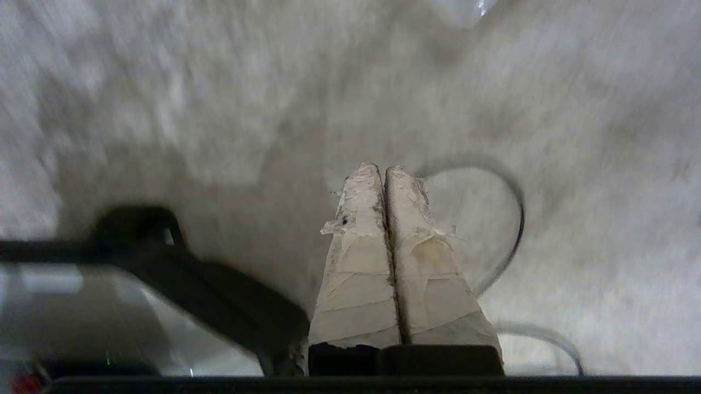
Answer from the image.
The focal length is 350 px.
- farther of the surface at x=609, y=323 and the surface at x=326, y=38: the surface at x=609, y=323
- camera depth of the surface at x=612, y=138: 50 centimetres
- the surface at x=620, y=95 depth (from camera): 48 centimetres
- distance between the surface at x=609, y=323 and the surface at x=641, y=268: 10 centimetres
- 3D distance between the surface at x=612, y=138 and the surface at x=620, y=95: 6 centimetres
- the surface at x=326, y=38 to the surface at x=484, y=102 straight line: 24 centimetres
